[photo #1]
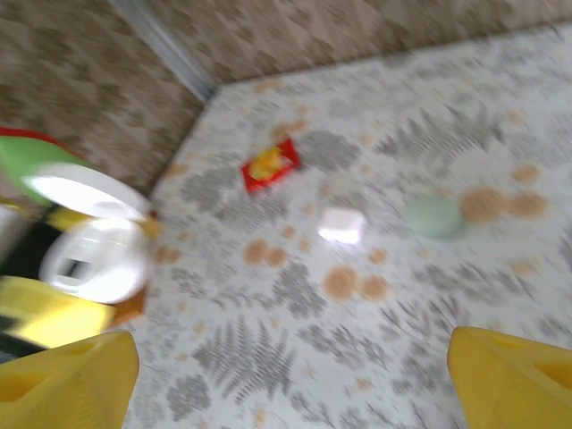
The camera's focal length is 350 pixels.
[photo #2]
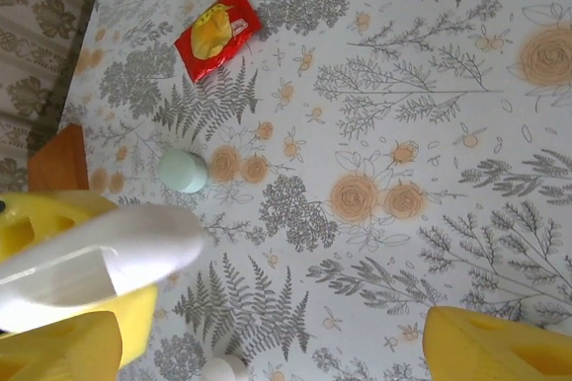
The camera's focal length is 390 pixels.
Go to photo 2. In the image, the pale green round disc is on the left.
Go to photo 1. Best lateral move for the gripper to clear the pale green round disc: left.
